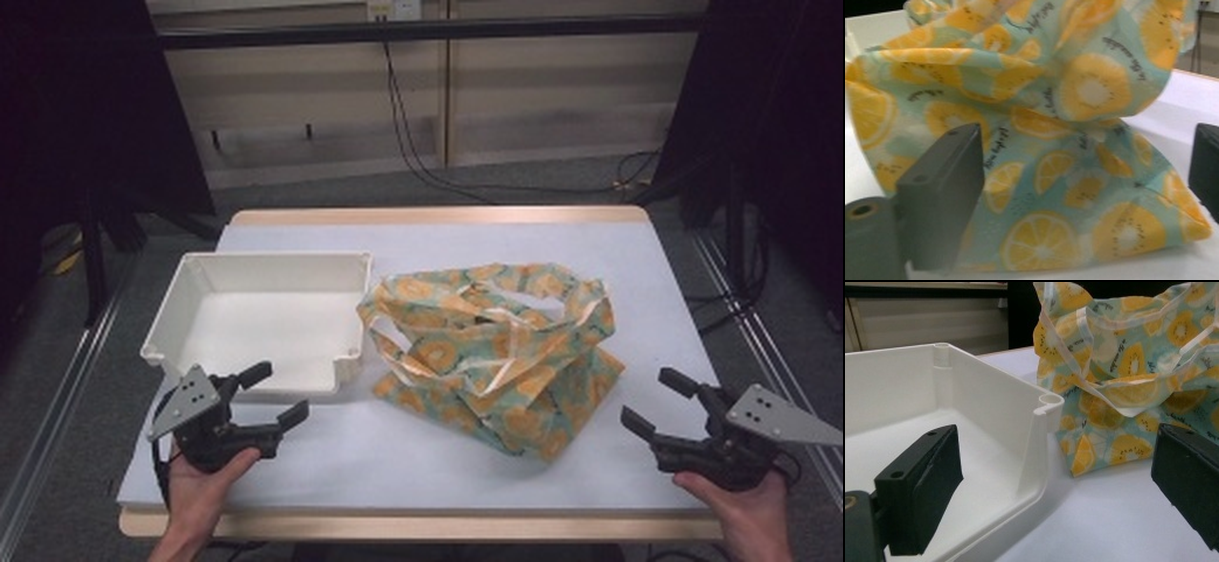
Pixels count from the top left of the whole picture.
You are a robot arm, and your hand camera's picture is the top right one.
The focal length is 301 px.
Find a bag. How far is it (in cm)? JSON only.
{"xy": [1044, 116], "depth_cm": 19.3}
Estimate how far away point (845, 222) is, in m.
0.057
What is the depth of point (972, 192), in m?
0.086
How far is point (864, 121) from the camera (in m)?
0.160
